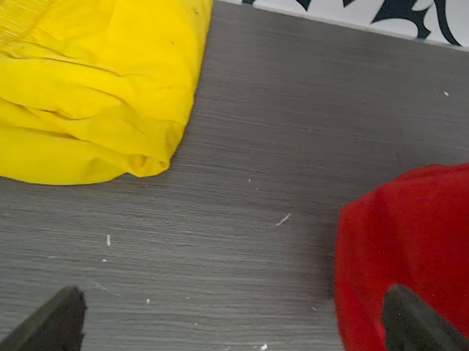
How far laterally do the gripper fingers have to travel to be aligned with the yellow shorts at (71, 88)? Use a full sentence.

The left/right displacement of the yellow shorts at (71, 88) relative to the tool tip is 16.7 cm to the left.

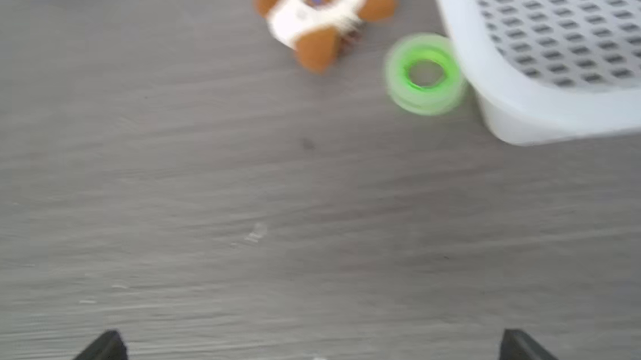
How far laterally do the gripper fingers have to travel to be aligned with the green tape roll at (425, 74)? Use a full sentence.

The left/right displacement of the green tape roll at (425, 74) relative to the tool tip is 7.3 cm to the right.

